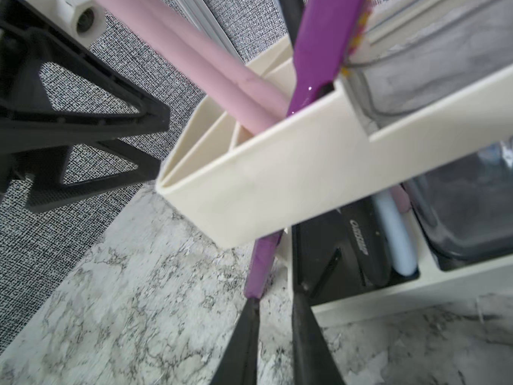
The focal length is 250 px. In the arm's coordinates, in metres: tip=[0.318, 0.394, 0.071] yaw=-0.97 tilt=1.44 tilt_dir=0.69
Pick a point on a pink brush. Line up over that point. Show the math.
Pink brush: pixel (237, 89)
Going straight down, the gripper lands at: (344, 365)
Gap right in the picture ≈ 0.029 m (measured in the arm's xy plane; from this camera angle, the point appears left of the landing spot)
Gap up in the picture ≈ 0.031 m
Picture right, in the arm's axes = (cos(yaw), sin(yaw)) = (cos(-0.97), sin(-0.97)) = (0.565, -0.825)
Picture up, in the arm's axes = (-sin(yaw), cos(yaw)) = (0.825, 0.565)
Move = gap right × picture right + gap up × picture up = 0.029 × (0.565, -0.825) + 0.031 × (0.825, 0.565) = (0.042, -0.006) m
Goal = tip + move = (0.318, 0.394) + (0.042, -0.006) = (0.360, 0.388) m
Length of the move = √(0.042² + (-0.006)²) = 0.042 m
Lined up already (within 0.02 m)? 0.042 ≥ 0.02, so no
